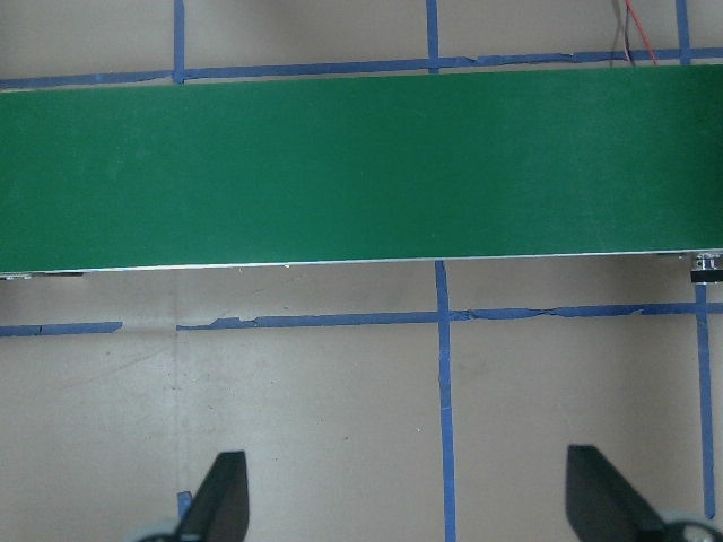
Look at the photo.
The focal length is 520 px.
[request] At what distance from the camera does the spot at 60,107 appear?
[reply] about 42.5 centimeters
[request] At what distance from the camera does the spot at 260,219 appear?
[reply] about 41.8 centimeters
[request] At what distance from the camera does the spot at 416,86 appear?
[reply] about 42.2 centimeters
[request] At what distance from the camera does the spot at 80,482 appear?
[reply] about 48.9 centimeters
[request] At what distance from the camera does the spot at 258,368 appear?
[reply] about 48.8 centimeters
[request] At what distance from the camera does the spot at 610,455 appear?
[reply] about 48.0 centimeters
